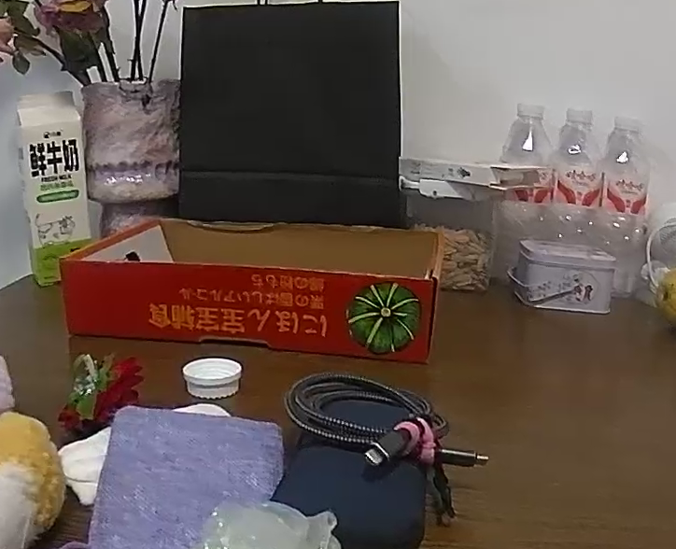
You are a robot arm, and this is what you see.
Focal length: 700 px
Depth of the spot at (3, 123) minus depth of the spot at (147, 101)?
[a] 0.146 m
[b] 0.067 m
a
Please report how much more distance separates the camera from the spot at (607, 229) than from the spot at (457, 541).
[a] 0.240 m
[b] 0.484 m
b
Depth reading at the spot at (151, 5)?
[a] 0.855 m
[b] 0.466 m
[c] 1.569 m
a
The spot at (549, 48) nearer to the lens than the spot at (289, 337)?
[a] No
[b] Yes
a
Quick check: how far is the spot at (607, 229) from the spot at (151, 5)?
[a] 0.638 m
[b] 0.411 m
a
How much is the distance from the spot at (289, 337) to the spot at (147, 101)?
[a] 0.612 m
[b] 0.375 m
b
